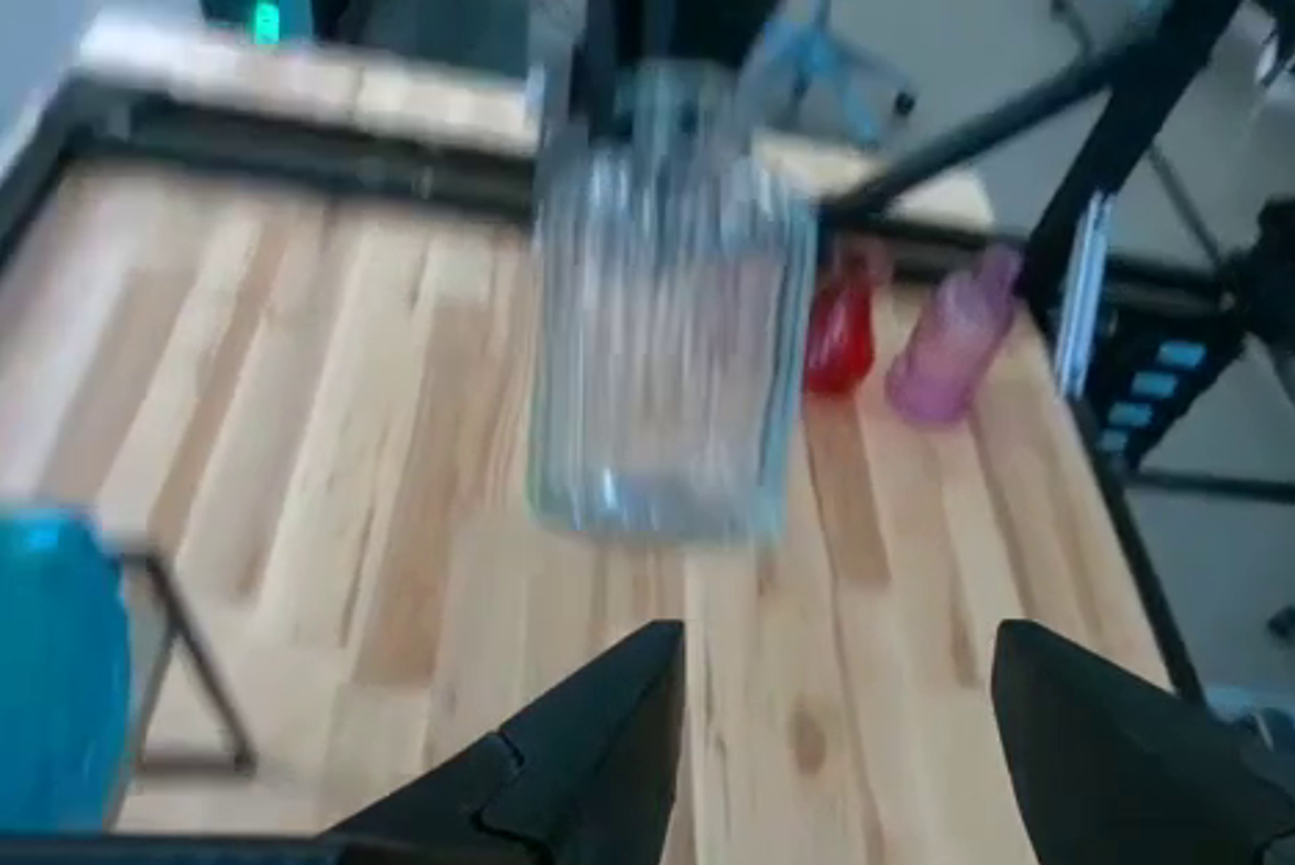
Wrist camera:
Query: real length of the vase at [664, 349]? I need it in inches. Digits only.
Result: 4.1
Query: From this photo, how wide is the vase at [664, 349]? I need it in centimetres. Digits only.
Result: 5.7
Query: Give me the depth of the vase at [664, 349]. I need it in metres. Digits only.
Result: 0.181
